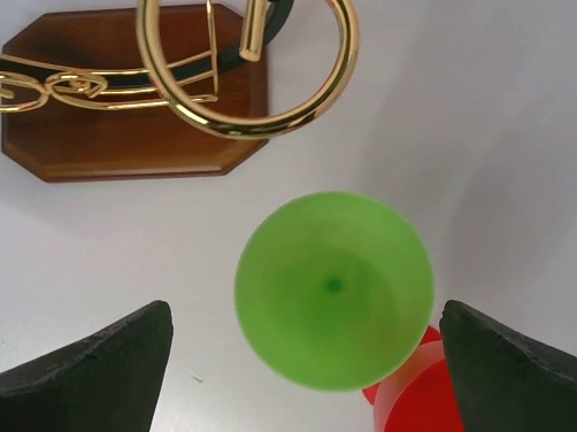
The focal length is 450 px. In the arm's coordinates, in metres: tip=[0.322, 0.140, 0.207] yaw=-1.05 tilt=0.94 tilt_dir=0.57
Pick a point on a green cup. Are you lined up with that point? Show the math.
Green cup: pixel (336, 282)
Going straight down, the gripper lands at: (311, 302)
Offset right in the image ≈ 0.011 m
Offset up in the image ≈ 0.009 m
Image right, in the arm's axes = (cos(yaw), sin(yaw)) = (cos(-1.05), sin(-1.05)) = (0.498, -0.867)
Image up, in the arm's axes = (-sin(yaw), cos(yaw)) = (0.867, 0.498)
Move = offset right × image right + offset up × image up = 0.011 × (0.498, -0.867) + 0.009 × (0.867, 0.498) = (0.013, -0.005) m
Goal = tip + move = (0.322, 0.140) + (0.013, -0.005) = (0.335, 0.135) m
Length of the move = √(0.013² + (-0.005)²) = 0.014 m
Lined up (within 0.02 m)? 0.014 < 0.02, so yes
